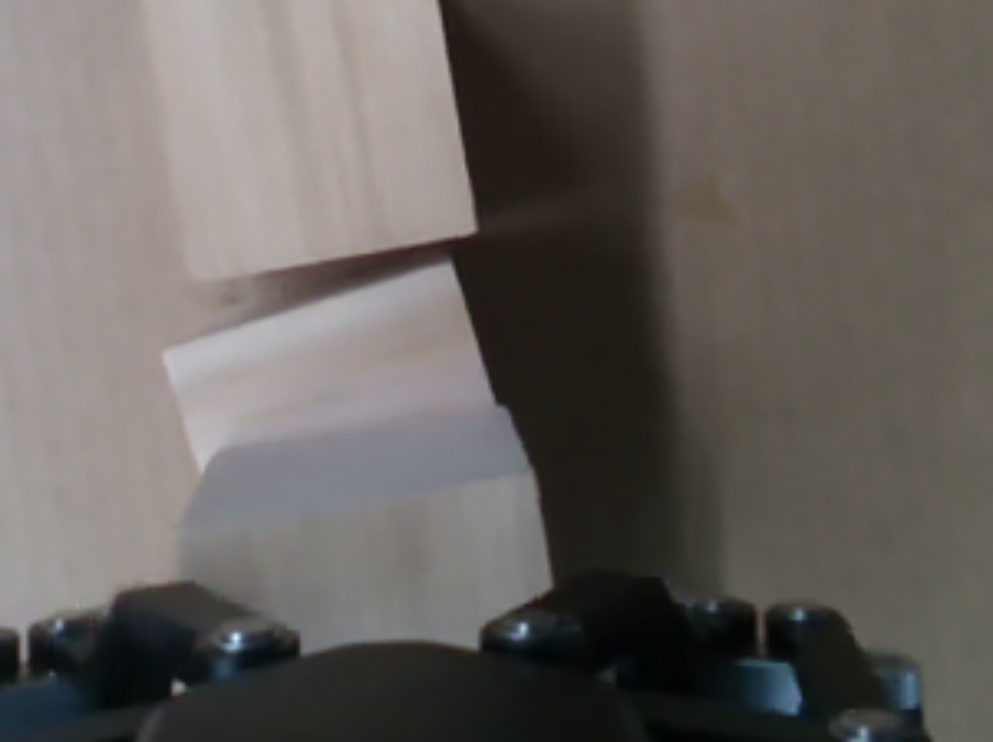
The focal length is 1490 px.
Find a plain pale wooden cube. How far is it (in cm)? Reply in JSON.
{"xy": [364, 529], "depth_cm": 23.6}
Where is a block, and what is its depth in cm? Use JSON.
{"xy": [298, 57], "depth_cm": 29.1}
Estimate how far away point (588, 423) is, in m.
0.354
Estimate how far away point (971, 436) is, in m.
0.355
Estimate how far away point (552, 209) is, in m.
0.353
